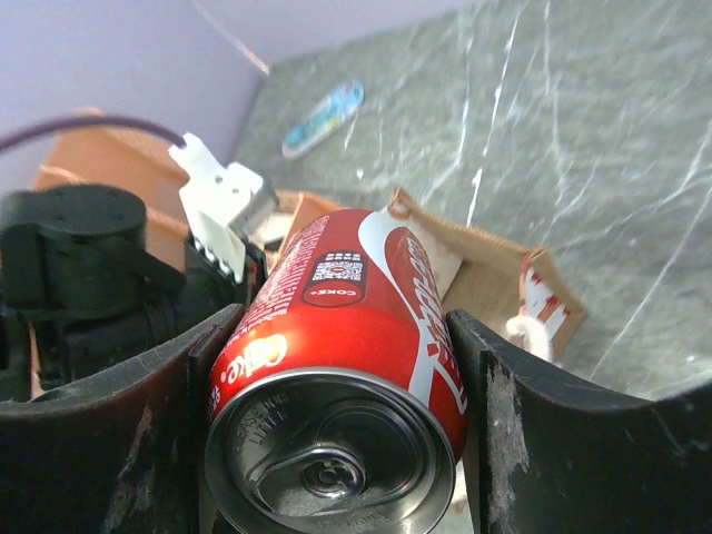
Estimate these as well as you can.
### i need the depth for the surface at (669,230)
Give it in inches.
14.8 inches.

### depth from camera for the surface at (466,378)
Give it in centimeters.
12.3 centimeters.

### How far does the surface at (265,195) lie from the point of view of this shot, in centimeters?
30.1 centimeters.

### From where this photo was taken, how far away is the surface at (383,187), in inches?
22.9 inches.

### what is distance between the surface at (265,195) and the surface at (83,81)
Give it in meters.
0.559 meters.

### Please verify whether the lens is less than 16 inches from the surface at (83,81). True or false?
False.

